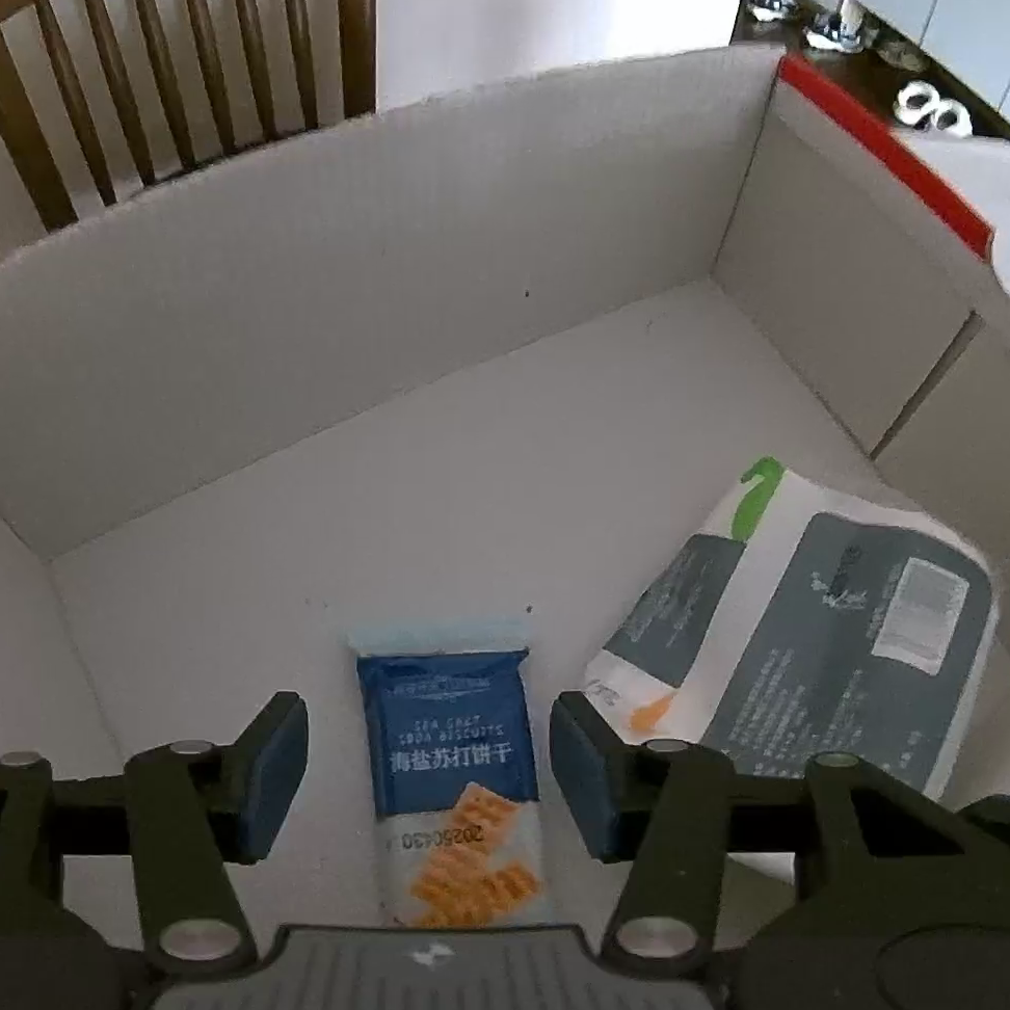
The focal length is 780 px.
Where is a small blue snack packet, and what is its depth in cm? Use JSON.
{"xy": [451, 752], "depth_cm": 19.3}
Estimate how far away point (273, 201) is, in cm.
17.0
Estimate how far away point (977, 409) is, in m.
0.196
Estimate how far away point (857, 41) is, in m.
1.857
